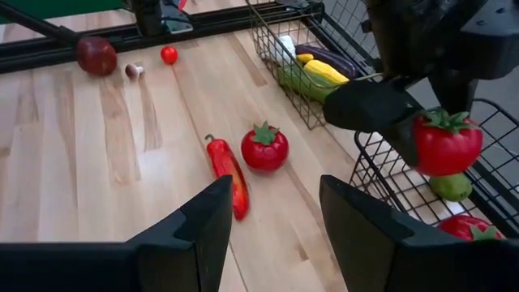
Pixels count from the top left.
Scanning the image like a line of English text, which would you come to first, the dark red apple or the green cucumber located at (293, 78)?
the dark red apple
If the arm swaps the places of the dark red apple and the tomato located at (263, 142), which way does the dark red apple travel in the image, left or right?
right
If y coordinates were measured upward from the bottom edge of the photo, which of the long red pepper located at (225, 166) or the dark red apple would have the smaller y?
the long red pepper
